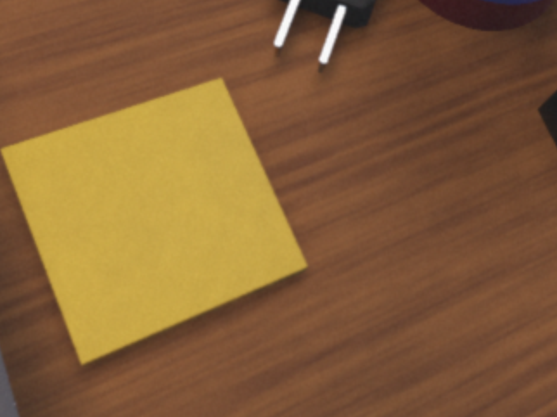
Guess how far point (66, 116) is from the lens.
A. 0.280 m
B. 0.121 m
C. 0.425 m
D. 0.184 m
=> D. 0.184 m
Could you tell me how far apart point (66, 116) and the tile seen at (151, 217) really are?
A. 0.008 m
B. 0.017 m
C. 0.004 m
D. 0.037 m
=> D. 0.037 m
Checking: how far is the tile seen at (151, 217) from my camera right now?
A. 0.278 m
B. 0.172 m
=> B. 0.172 m
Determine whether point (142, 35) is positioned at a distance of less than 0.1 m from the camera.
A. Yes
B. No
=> B. No
